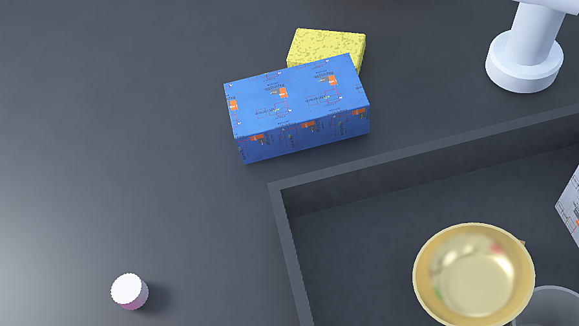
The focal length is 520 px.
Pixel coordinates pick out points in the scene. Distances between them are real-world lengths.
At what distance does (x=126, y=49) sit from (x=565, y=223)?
666mm

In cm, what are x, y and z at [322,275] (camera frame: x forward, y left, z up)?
(57.9, -3.7, -12.6)

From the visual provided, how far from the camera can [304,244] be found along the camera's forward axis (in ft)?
1.976

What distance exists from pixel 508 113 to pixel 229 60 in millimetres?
401

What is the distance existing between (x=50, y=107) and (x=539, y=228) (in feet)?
2.248

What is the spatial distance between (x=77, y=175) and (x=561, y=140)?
618 millimetres

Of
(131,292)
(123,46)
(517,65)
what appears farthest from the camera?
(123,46)

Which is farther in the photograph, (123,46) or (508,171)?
(123,46)

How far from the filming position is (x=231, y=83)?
67.4 cm

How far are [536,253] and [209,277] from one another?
0.365 m

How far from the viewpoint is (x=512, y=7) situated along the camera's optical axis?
2.523 feet

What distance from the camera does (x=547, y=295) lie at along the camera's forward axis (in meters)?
0.478

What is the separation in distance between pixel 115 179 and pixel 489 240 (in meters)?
0.468

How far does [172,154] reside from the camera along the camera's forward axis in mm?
698

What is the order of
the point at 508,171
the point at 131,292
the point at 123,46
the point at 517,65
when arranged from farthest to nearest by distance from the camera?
the point at 123,46, the point at 517,65, the point at 508,171, the point at 131,292

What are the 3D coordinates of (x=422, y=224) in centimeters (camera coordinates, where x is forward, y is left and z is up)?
(59.8, -15.5, -7.1)

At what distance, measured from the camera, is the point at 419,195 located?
618mm

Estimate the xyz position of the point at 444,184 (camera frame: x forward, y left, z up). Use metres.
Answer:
(0.622, -0.187, -0.026)

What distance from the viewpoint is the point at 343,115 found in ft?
2.083

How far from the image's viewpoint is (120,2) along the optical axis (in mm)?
886

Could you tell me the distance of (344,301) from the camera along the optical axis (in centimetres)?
56.1

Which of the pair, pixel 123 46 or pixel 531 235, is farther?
pixel 123 46
